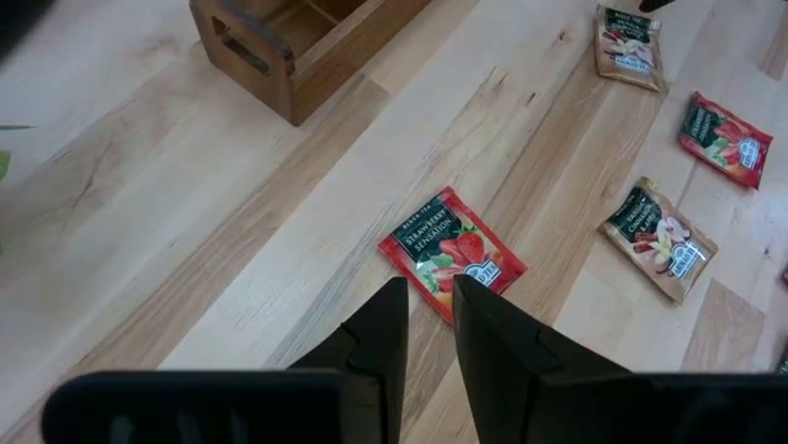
does the gripper's pointing line pass within 37 millimeters of the red strawberry sachet at pixel 441,246
no
does the gripper's pointing line pass within 50 millimeters of the brown wooden compartment box at pixel 269,62
no
Still short of the brown wooden compartment box at pixel 269,62 after the jaws advance 300 millimeters straight ahead?
no
